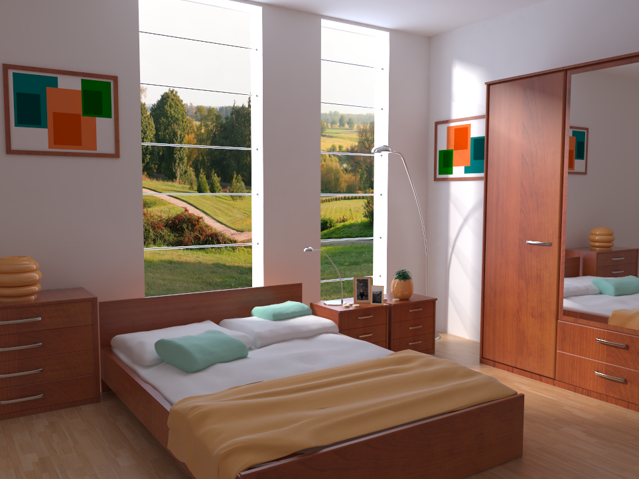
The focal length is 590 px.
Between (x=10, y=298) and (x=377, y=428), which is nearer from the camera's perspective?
(x=377, y=428)

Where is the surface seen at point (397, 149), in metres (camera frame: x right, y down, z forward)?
(0.67, -0.77, 5.06)

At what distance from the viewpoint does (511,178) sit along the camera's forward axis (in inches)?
155

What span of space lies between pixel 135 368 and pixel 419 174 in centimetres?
308

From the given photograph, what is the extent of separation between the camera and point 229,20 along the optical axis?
630cm

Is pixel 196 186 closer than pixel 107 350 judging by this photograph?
No

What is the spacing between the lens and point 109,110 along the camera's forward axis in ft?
12.3

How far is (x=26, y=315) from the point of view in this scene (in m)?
3.20

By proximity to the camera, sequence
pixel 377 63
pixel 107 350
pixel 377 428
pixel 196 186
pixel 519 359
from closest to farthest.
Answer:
pixel 377 428 → pixel 107 350 → pixel 519 359 → pixel 377 63 → pixel 196 186

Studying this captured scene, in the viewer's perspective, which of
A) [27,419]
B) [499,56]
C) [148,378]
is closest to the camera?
[148,378]

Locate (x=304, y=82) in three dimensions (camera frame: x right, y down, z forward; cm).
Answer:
(-12, -120, 451)

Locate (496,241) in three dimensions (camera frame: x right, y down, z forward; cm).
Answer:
(123, 2, 407)

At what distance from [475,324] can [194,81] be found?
3740mm

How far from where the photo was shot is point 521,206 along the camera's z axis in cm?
388

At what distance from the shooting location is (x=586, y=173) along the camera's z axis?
3475mm

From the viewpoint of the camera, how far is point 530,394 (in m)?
3.57

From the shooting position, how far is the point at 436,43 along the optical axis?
511 cm

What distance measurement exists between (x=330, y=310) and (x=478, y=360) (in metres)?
1.19

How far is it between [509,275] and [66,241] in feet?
9.47

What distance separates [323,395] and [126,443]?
1.05 m

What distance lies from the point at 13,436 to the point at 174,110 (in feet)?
12.8

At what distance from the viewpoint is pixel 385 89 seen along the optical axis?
4.99m

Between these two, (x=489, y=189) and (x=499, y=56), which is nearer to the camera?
(x=489, y=189)
